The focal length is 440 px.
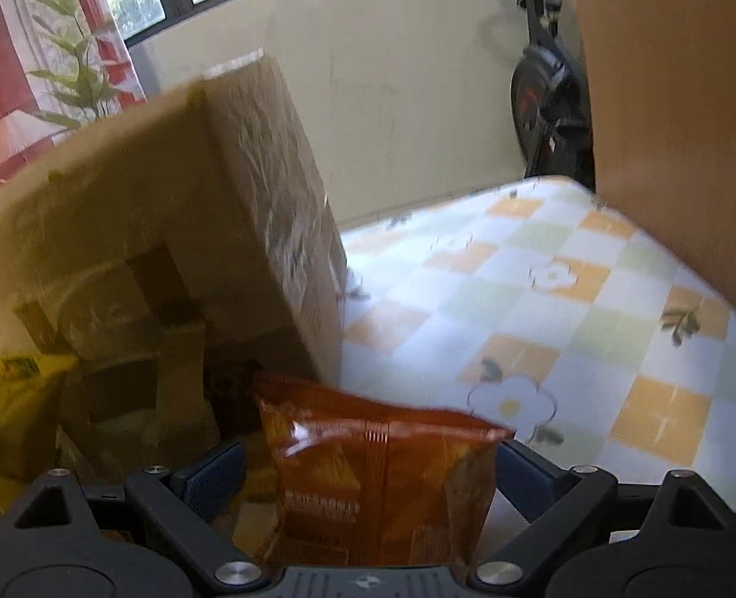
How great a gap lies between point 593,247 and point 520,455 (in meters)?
0.33

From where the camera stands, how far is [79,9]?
97.2 cm

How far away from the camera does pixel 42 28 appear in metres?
0.87

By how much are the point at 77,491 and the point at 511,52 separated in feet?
5.86

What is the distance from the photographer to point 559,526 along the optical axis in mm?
64

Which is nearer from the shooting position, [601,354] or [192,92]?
[192,92]

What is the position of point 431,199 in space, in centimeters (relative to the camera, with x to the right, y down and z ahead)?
(25.7, -40.5, 177.0)

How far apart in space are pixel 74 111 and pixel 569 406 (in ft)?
4.70

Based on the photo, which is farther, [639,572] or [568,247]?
[568,247]

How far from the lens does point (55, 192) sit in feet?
0.63

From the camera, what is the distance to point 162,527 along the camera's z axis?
63 millimetres

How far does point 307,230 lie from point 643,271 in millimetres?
282

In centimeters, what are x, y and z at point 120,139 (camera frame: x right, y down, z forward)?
(-12.0, -8.0, 18.4)

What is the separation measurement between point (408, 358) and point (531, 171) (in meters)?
1.34

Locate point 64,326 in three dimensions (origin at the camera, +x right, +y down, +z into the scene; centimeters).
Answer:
(-20.2, 1.5, 24.6)

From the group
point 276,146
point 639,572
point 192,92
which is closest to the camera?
point 639,572

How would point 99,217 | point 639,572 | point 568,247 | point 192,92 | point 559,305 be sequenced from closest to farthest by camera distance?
point 639,572, point 192,92, point 99,217, point 559,305, point 568,247

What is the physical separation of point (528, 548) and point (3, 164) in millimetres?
1349

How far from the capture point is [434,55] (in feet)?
4.77

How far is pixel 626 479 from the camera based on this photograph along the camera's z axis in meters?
0.20

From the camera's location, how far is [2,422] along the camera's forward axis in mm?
177

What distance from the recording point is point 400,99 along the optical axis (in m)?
1.55
